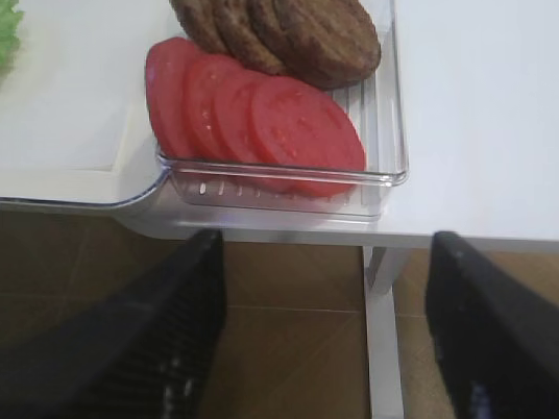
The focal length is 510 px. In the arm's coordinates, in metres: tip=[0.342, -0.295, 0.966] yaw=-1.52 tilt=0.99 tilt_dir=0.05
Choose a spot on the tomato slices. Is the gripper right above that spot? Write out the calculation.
Tomato slices: at (254, 116)
Spot straight below the gripper: (322, 395)
Offset right in the image ≈ -0.038 m
Offset up in the image ≈ 0.131 m
Image right, in the arm's axes = (cos(yaw), sin(yaw)) = (cos(-1.52), sin(-1.52)) = (0.051, -0.999)
Image up, in the arm's axes = (-sin(yaw), cos(yaw)) = (0.999, 0.051)
Move = offset right × image right + offset up × image up = -0.038 × (0.051, -0.999) + 0.131 × (0.999, 0.051) = (0.129, 0.045) m
New position = tip + move = (0.342, -0.295) + (0.129, 0.045) = (0.471, -0.250) m
Length of the move = √(0.129² + 0.045²) = 0.137 m
Lined up (within 0.02 m)? 0.137 ≥ 0.02, so no
